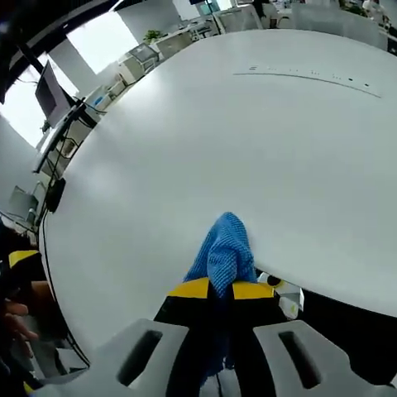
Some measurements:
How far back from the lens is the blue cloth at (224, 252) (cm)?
10 cm
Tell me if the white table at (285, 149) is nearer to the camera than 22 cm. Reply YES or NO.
YES
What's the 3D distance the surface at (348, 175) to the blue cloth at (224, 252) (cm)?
15 cm
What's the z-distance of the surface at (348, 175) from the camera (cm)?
12 cm
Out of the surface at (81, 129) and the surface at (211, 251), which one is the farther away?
the surface at (81, 129)
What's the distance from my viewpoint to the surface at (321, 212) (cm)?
12 cm
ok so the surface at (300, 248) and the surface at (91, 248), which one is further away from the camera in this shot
the surface at (91, 248)
